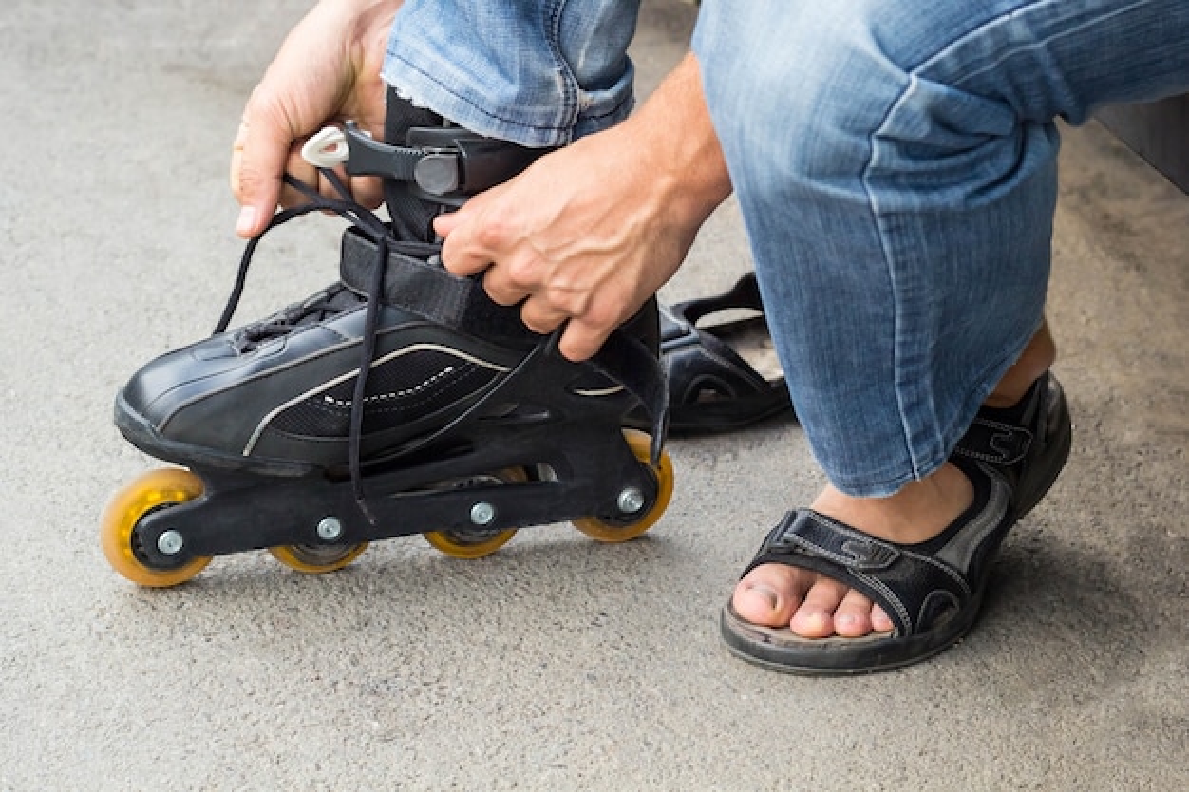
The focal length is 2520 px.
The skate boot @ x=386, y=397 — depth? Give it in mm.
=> Approx. 1320 mm
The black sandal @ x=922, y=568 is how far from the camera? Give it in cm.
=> Approx. 131.2 cm
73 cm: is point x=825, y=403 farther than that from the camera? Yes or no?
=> Yes
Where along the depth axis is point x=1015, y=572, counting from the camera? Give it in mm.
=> Approx. 1380 mm
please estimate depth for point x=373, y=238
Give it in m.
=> Approx. 1.320 m
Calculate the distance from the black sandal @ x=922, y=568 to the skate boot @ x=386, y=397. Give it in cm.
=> Approx. 29.3 cm
